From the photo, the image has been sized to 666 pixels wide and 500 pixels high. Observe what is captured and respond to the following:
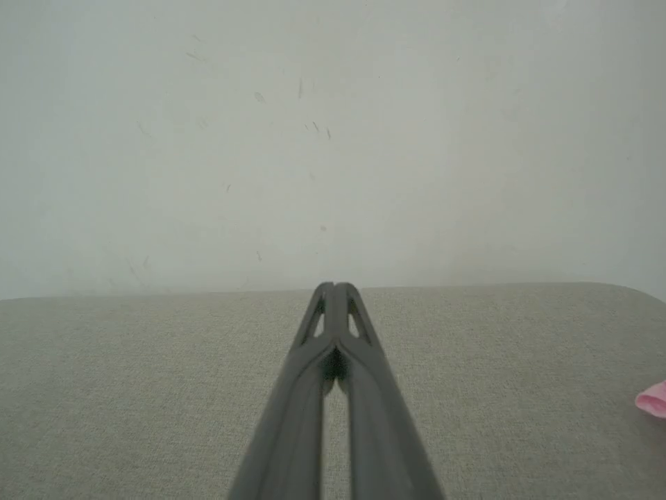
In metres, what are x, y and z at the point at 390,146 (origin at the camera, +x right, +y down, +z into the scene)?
(0.086, -0.156, 0.515)

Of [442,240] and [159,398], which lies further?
[442,240]

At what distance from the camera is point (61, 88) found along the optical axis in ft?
1.754

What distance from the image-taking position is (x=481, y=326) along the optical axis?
1.164ft

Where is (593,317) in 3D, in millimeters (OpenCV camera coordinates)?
(281, 73, 359)

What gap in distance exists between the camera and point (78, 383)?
31.6 cm

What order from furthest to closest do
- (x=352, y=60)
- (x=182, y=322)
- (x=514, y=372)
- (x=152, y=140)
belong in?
(x=152, y=140) → (x=352, y=60) → (x=182, y=322) → (x=514, y=372)

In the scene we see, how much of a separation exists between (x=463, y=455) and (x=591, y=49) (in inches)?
20.34

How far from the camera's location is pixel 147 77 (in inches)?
20.20

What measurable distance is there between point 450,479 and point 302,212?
1.444 feet

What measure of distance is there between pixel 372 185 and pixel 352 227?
80 mm

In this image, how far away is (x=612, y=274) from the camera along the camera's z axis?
561 mm

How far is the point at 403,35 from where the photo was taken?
0.451 metres

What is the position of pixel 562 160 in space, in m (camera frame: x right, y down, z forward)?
(0.339, -0.132, 0.495)

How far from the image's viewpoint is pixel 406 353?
12.56 inches

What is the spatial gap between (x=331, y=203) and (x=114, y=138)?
1.225 feet

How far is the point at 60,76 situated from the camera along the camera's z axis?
527 mm

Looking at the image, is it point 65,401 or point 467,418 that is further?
point 65,401

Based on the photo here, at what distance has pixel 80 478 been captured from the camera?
0.752 feet

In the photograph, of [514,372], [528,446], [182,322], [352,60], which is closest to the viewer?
[528,446]

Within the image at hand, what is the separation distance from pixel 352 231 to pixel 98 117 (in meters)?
0.452

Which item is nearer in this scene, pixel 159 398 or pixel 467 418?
pixel 467 418

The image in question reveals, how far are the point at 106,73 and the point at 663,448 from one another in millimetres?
759
